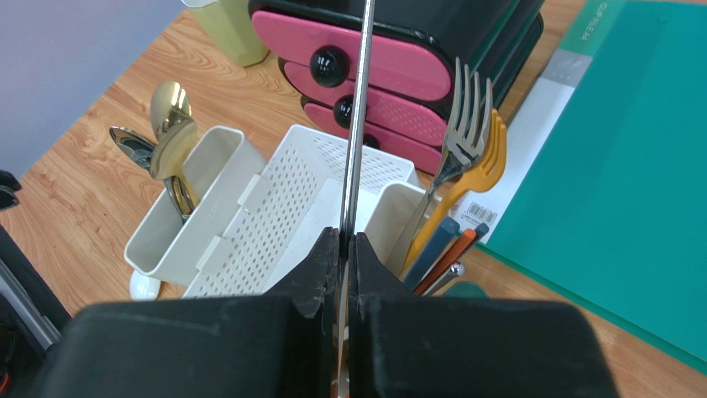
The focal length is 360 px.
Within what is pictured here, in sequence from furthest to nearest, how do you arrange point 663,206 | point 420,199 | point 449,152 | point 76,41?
point 76,41 → point 663,206 → point 420,199 → point 449,152

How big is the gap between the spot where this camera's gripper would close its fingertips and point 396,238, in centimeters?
10.9

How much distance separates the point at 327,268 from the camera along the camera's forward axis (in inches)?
3.99

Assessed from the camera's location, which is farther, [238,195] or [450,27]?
[238,195]

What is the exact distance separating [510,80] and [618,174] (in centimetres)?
12.9

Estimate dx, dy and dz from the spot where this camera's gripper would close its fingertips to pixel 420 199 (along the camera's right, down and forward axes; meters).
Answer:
(0.044, -0.016, 0.070)

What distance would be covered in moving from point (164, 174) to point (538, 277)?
0.298 meters

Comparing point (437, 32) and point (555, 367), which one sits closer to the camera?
point (555, 367)

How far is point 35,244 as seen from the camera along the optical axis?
1.604ft

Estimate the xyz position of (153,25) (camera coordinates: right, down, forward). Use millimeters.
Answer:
(-369, -325, 667)

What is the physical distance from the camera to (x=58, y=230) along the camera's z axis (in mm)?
489

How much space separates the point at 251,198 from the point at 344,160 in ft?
0.306

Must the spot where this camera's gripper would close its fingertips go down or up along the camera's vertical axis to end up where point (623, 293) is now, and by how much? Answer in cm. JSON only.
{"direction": "down", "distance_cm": 5.7}

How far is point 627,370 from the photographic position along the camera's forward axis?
0.266 m

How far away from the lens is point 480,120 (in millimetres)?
169

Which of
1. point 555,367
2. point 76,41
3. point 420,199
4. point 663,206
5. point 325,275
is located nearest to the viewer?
point 555,367

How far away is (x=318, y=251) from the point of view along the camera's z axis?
0.119 m

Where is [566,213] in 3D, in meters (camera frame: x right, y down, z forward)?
(0.190, 0.014, 0.308)

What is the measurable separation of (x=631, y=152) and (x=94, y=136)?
0.698 meters

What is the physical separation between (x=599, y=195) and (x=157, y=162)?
13.51 inches

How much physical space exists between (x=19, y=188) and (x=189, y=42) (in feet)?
1.530

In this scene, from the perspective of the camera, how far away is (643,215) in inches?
11.41

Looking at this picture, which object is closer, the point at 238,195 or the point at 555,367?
the point at 555,367

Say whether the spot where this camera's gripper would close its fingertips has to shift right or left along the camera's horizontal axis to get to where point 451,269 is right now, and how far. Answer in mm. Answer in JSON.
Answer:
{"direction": "right", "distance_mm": 40}

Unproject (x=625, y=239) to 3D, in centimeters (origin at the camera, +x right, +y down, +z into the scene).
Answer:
(22.6, 3.4, 28.7)

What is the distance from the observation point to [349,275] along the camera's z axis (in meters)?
0.100

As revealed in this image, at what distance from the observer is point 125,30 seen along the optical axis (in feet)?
2.079
